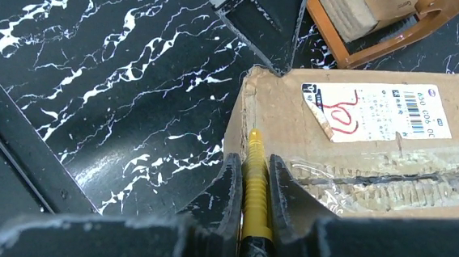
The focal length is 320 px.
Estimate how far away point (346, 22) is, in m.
0.45
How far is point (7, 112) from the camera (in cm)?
38.9
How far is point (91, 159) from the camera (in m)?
0.39
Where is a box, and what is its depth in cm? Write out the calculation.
Location: (403, 163)
Edge pixels: (370, 210), (373, 71)
Apparent size = √((373 − 370)² + (210 − 71)²) = 139 px
Physical size ≈ 11.5 cm
Depth = focal length × physical size ÷ apparent size = 320 × 11.5 ÷ 139 = 26.5 cm
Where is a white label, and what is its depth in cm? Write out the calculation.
Location: (353, 111)
Edge pixels: (376, 83), (376, 140)
Apparent size = 140 − 83 = 57 px
Physical size ≈ 4.9 cm
Depth = focal length × physical size ÷ apparent size = 320 × 4.9 ÷ 57 = 27.5 cm
